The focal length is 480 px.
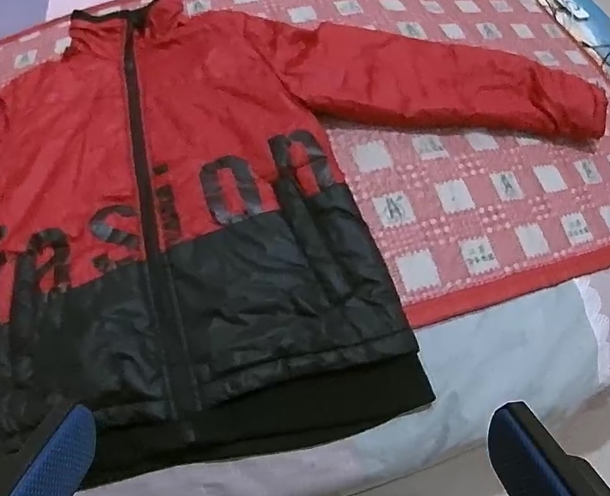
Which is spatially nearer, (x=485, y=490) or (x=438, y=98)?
(x=438, y=98)

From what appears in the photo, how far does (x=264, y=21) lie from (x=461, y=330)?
0.523 meters

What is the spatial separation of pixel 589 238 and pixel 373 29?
464 millimetres

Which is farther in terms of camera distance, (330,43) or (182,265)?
(330,43)

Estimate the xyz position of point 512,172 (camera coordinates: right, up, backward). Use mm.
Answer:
(279, 103, -594)

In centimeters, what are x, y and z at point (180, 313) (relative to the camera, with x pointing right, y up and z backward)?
(-12.2, -6.4, -45.5)

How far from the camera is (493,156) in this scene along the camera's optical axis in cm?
60.4

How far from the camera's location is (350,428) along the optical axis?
439mm

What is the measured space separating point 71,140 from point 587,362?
71.4 centimetres

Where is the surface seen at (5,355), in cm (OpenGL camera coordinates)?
(-32.3, -11.3, -43.3)

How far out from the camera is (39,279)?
473mm

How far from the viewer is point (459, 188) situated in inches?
22.69

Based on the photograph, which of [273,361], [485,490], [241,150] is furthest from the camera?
[485,490]

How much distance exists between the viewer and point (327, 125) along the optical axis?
0.613 metres

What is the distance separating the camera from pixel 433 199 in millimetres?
565

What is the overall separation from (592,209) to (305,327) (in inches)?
17.38

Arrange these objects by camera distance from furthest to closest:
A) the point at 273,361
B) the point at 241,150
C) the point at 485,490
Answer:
the point at 485,490
the point at 241,150
the point at 273,361

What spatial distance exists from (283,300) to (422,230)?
0.196 m

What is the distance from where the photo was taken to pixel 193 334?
1.452ft

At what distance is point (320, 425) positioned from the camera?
0.425 meters

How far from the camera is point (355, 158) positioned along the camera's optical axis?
23.20 inches

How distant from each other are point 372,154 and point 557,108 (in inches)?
11.73
